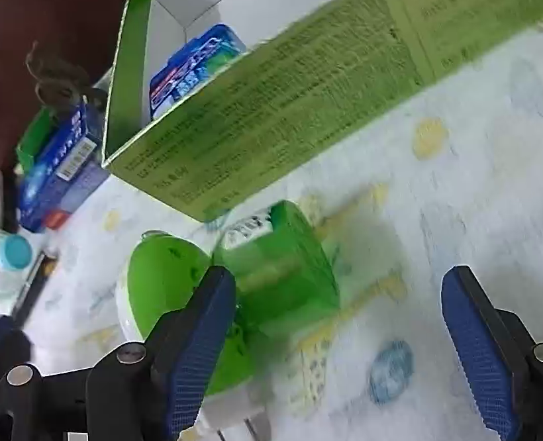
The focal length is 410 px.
Q: Estimate the camera's range to the box at pixel <342, 85>.
A: Roughly 151 millimetres from the viewpoint.
Q: Out of the point at <102, 98> and the point at <300, 74>, which is closer in?
A: Should be the point at <300, 74>.
Q: From the camera, how far is the point at <94, 213>?
A: 287 millimetres, roughly.
Q: Is the point at <258, 334> less than 300 millimetres out from the lens?
A: yes
Q: i need the depth for the point at <49, 259>
A: Somewhere near 295 millimetres.
Q: Say the depth of the point at <168, 4>.
A: The point at <168, 4> sits about 292 millimetres away.
